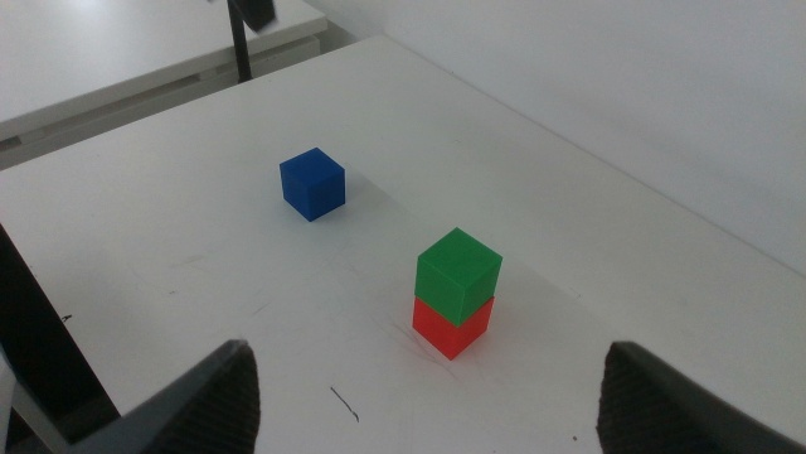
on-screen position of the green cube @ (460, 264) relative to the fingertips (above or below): above
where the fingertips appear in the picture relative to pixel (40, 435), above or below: above
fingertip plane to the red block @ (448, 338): 33.4 centimeters
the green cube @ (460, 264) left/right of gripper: right
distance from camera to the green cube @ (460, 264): 45.8 centimeters
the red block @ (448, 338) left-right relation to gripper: right
